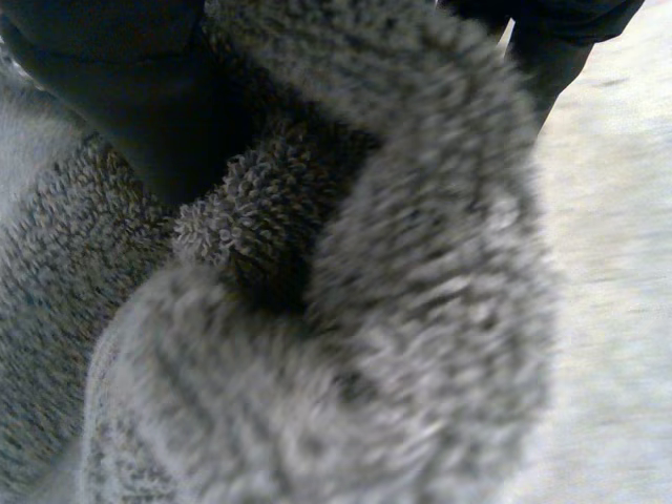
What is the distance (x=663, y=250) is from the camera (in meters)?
0.495

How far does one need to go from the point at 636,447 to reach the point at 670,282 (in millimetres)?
198

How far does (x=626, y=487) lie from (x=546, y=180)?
376mm

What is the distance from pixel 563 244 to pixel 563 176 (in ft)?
0.285

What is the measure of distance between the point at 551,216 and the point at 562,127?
119 millimetres

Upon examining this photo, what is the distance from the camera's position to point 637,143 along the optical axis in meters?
0.513

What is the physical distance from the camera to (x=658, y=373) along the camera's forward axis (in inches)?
18.98

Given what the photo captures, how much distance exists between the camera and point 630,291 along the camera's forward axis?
0.497 m

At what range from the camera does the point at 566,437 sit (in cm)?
49.4

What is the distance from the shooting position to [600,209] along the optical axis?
51.4 cm

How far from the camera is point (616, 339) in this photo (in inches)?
19.48

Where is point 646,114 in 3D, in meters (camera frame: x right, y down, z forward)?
(0.395, -0.168, 0.515)

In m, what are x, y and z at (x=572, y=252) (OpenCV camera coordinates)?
(0.301, 0.005, 0.515)

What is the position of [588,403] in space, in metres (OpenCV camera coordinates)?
(0.308, 0.187, 0.493)

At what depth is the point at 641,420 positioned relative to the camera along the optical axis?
1.577 feet

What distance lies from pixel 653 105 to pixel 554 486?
1.593ft

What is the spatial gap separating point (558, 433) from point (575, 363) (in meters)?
0.086

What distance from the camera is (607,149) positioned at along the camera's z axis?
0.520 meters
